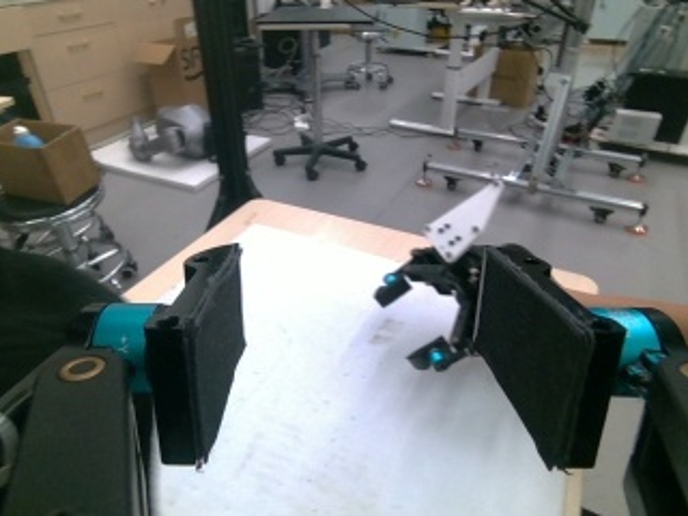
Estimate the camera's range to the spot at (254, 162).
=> 2.658 m, roughly.
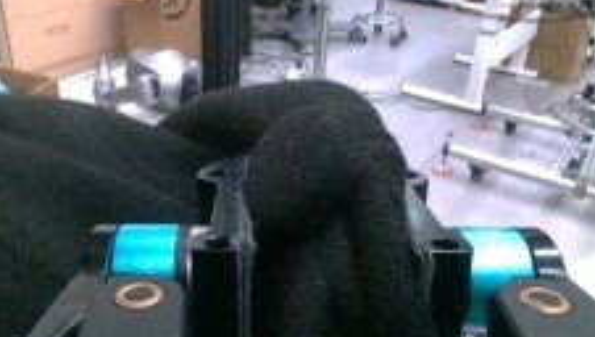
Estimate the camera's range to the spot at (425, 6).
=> 5.190 m, roughly.
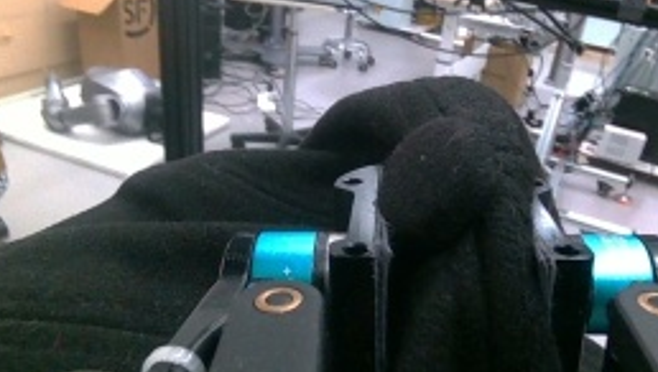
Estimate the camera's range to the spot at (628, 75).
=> 2.926 m, roughly.
